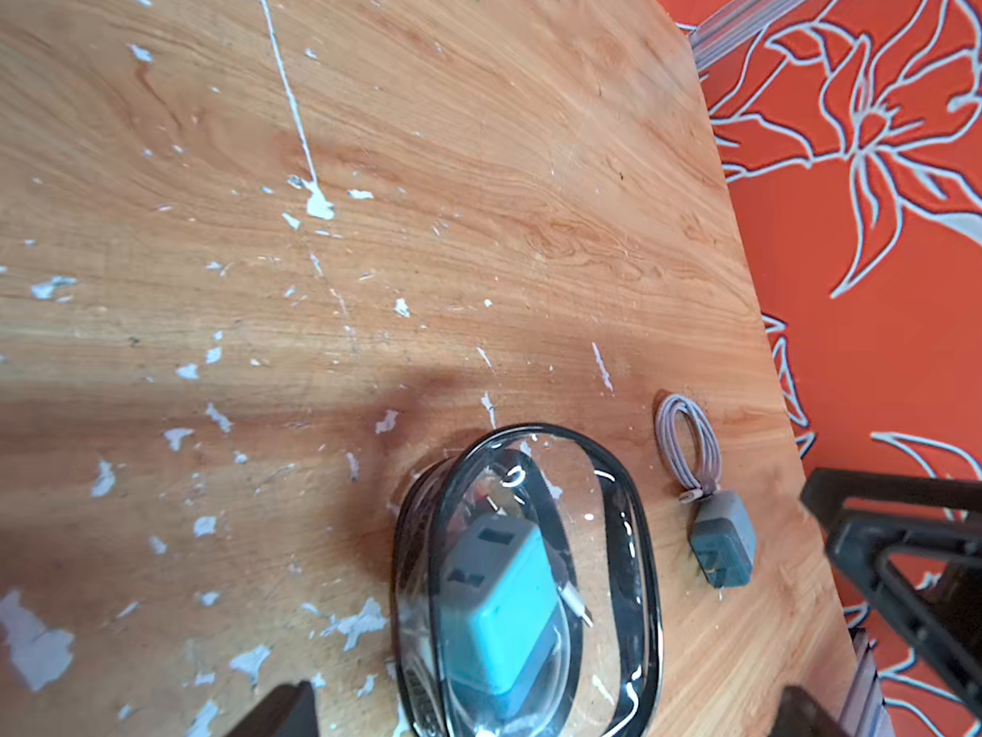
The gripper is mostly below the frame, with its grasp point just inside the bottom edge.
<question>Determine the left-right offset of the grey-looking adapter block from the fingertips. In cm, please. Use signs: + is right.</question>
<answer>10.6</answer>
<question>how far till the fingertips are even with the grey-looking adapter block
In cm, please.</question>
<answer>20.4</answer>
